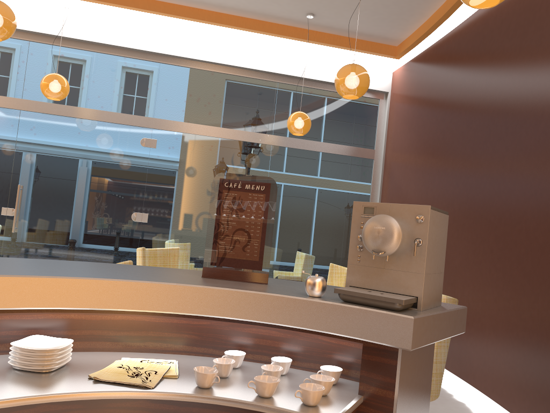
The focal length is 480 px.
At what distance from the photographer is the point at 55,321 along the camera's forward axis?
5.31 ft

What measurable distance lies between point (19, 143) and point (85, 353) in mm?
5264

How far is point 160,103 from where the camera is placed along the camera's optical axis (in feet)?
21.0

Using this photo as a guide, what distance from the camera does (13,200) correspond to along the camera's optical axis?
6.01 meters

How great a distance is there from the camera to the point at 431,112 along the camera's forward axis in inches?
226

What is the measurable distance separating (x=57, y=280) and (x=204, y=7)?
5.30 metres

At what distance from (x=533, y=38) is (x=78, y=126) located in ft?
17.1

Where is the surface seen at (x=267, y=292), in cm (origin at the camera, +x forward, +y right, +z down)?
(160, -2, 29)

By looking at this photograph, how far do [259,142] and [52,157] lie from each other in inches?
107

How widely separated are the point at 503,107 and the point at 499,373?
2.29m

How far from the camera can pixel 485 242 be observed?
170 inches

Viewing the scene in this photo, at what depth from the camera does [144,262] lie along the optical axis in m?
4.64

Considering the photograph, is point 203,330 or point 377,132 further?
point 377,132

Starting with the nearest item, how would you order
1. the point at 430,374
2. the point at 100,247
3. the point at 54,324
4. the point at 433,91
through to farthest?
the point at 54,324
the point at 430,374
the point at 433,91
the point at 100,247

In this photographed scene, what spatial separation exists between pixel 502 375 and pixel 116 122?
5.24 m

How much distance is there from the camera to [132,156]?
20.7ft

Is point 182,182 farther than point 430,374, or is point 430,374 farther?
point 182,182

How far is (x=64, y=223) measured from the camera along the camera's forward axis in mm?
6126

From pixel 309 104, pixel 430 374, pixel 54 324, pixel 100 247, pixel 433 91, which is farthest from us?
pixel 309 104

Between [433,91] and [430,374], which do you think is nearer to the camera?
[430,374]

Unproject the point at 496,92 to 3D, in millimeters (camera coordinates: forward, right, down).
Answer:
(4420, 2056, -1054)

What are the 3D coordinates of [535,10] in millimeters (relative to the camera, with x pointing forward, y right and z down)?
(3913, 2142, -1608)

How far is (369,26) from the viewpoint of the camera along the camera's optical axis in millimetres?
6025
